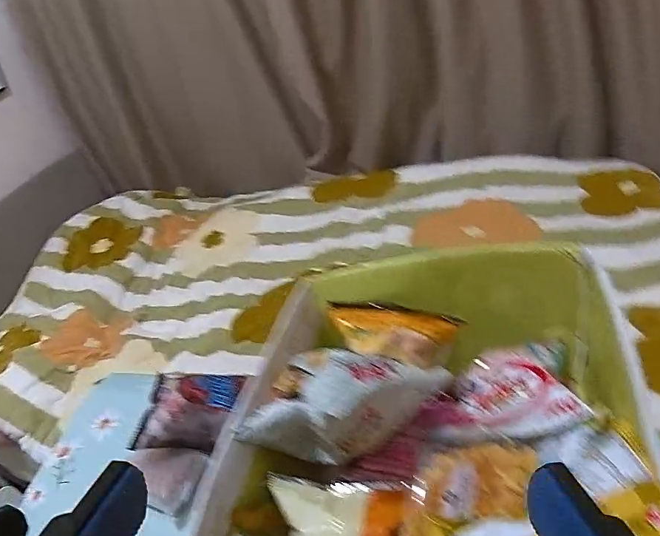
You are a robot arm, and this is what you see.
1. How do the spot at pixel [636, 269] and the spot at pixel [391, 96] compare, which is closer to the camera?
I'd say the spot at pixel [636, 269].
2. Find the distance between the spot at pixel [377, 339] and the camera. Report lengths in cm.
Looks like 35.0 cm.
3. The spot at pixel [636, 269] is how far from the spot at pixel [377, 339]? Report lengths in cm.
~63.8 cm
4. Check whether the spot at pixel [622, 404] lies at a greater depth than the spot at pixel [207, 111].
No
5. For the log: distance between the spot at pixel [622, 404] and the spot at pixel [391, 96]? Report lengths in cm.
They're about 125.6 cm apart.
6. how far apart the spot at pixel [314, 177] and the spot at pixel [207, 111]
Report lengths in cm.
Best guess: 48.4 cm.
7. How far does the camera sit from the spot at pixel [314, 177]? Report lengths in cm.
The depth is 155.5 cm.
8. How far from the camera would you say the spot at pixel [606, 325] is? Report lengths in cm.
Close to 27.6 cm.
